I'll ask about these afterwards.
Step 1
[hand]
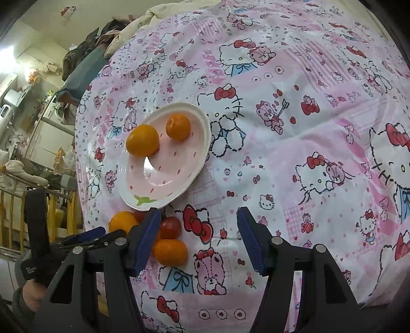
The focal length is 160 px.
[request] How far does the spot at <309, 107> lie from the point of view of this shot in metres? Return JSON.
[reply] {"estimate_m": 0.167}
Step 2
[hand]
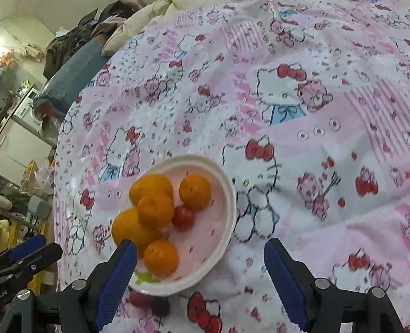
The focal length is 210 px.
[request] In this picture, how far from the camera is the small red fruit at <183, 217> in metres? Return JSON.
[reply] {"estimate_m": 0.251}
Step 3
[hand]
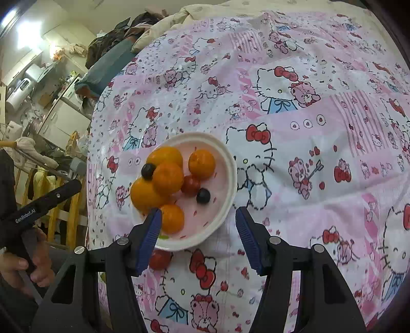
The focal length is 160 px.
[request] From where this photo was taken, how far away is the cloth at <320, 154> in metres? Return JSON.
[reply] {"estimate_m": 0.159}
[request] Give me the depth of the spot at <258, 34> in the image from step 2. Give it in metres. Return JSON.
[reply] {"estimate_m": 0.378}
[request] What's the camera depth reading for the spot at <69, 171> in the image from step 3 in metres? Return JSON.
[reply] {"estimate_m": 1.645}
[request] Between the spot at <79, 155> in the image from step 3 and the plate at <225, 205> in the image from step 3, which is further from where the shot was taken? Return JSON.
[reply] {"estimate": "spot at <79, 155> in the image from step 3"}
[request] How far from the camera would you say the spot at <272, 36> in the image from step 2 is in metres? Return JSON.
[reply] {"estimate_m": 0.343}
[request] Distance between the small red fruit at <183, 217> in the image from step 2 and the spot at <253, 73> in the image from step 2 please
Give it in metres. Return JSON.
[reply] {"estimate_m": 0.276}
